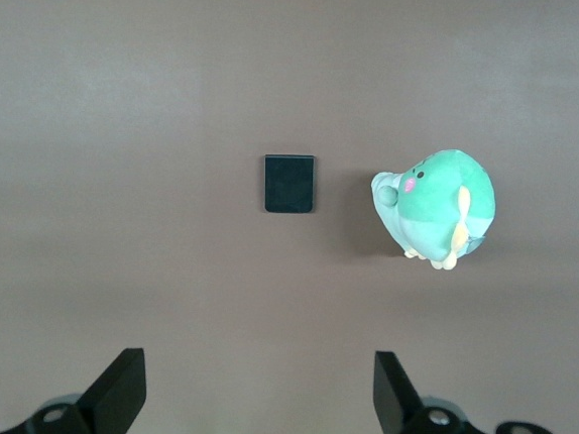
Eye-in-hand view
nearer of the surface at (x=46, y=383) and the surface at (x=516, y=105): The surface at (x=516, y=105).
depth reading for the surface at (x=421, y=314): 617 mm.
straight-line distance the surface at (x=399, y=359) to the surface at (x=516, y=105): 426 mm.
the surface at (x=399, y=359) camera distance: 631 mm.
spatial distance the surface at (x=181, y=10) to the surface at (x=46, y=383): 641 mm.
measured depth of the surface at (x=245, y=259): 611 mm.
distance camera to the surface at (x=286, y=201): 586 mm.
